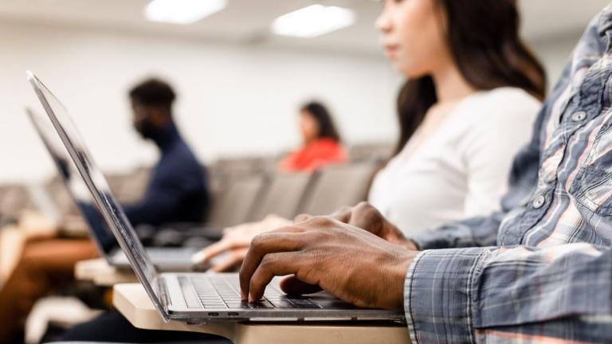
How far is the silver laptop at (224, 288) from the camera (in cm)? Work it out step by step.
Edge pixels: (28, 76), (402, 320)
Real size ≈ 38.0 cm
Size in the image = sqrt((402 - 28)^2 + (320 - 76)^2) = 447 px
Focal length ≈ 690 px
Depth = focal length * real size / size in the image = 690 * 38.0 / 447 = 58.7 cm
